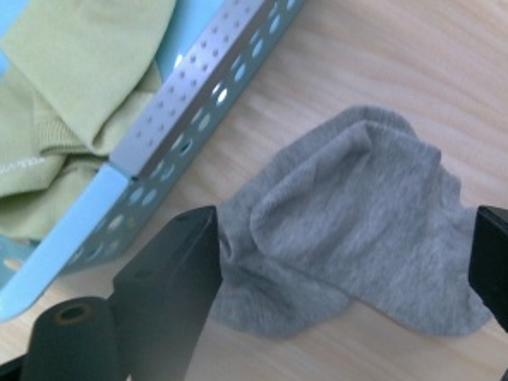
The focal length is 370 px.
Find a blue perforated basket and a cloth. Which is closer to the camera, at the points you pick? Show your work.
Blue perforated basket: at (225, 33), depth ≈ 12.1 cm
Cloth: at (345, 227), depth ≈ 18.2 cm
Depths: 12.1 < 18.2
Closer: blue perforated basket
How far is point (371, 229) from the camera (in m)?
0.18
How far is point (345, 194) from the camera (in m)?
0.18
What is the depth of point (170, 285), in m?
0.07
